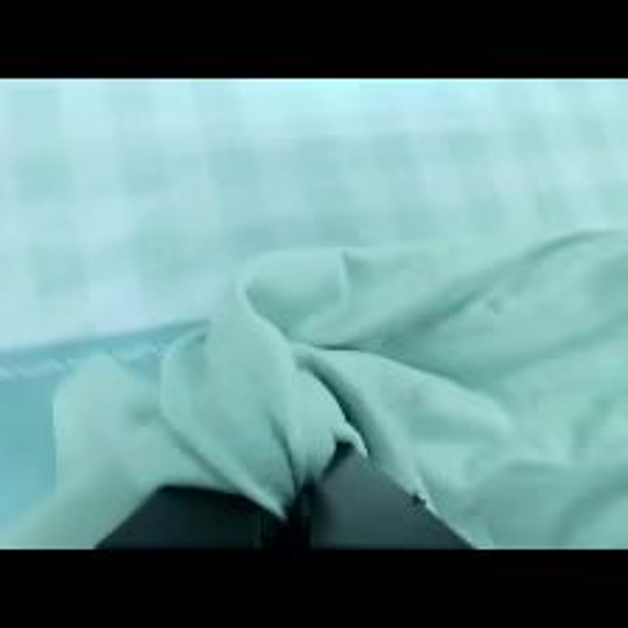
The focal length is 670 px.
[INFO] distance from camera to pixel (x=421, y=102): 65.0 cm
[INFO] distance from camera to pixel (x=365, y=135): 62.0 cm
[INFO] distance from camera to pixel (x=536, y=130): 67.5 cm
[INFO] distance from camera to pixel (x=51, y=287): 50.2 cm
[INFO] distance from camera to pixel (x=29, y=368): 48.0 cm
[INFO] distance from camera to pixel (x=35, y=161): 52.2 cm
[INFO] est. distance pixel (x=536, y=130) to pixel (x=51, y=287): 48.8 cm
